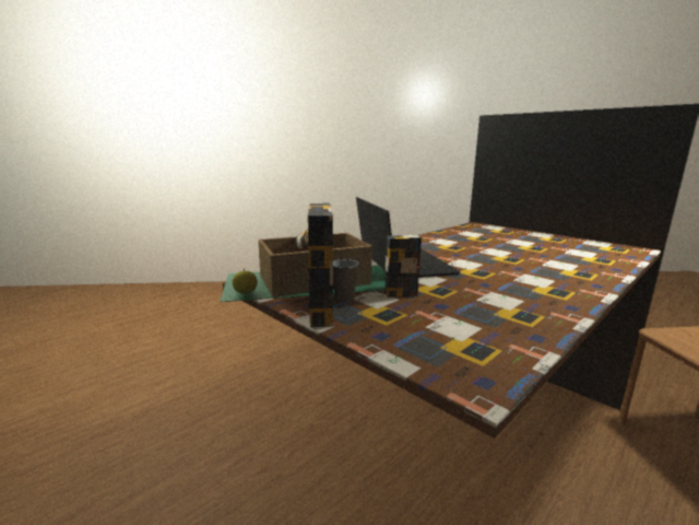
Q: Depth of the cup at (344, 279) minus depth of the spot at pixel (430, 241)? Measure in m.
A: Estimated -0.71 m.
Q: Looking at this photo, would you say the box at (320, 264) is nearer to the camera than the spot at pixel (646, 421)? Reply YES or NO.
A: YES.
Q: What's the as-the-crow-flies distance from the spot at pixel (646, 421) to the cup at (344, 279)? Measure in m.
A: About 1.71 m, straight-line.
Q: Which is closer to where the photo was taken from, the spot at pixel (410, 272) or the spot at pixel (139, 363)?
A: The spot at pixel (410, 272) is nearer.
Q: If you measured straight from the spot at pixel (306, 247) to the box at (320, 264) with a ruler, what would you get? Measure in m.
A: Around 0.31 m, point to point.
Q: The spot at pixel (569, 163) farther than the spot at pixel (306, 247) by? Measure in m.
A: 0.64 m more distance.
